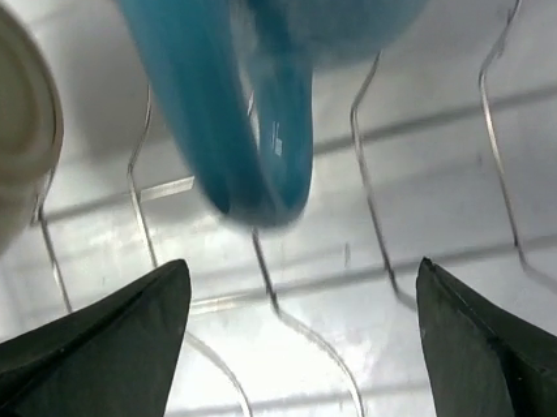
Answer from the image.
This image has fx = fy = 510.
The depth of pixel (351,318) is 20.7 cm.
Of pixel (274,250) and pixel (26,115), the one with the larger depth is pixel (274,250).
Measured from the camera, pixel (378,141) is 19.4 cm away.
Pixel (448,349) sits 11.0 cm from the camera.
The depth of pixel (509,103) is 17.8 cm.
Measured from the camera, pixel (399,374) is 20.3 cm away.
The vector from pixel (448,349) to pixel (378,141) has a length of 10.2 cm.
